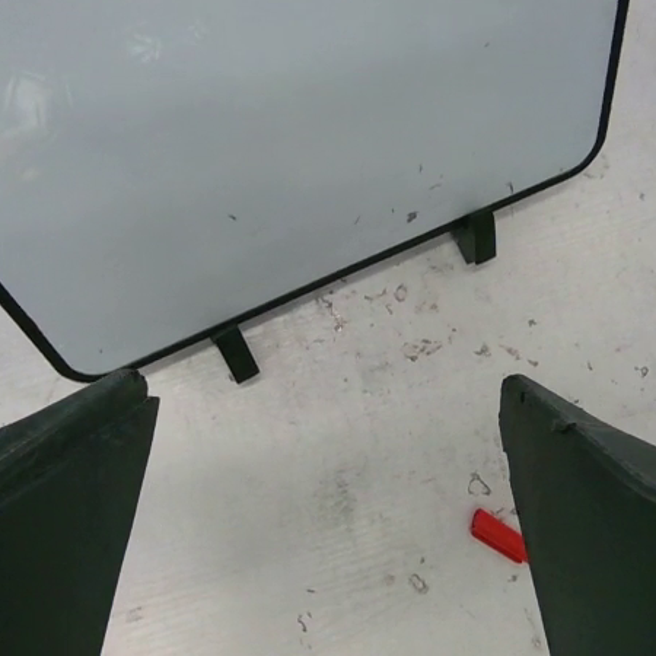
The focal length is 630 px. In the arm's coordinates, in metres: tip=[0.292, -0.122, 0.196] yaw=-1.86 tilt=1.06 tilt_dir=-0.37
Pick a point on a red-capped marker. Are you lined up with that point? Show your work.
Red-capped marker: pixel (494, 532)
Going straight down, the gripper lands at: (286, 404)
Error right in the picture ≈ 0.110 m
Error up in the picture ≈ -0.066 m
Picture right, in the arm's axes = (cos(yaw), sin(yaw)) = (cos(-1.86), sin(-1.86)) = (-0.285, -0.958)
Picture up, in the arm's axes = (-sin(yaw), cos(yaw)) = (0.958, -0.285)
Move = error right · picture right + error up · picture up = 0.110 · (-0.285, -0.958) + (-0.066) · (0.958, -0.285) = (-0.095, -0.087) m
New position = tip + move = (0.292, -0.122) + (-0.095, -0.087) = (0.197, -0.209) m
Length of the move = √((-0.095)² + (-0.087)²) = 0.129 m
Lined up (within 0.02 m)? 0.129 ≥ 0.02, so no
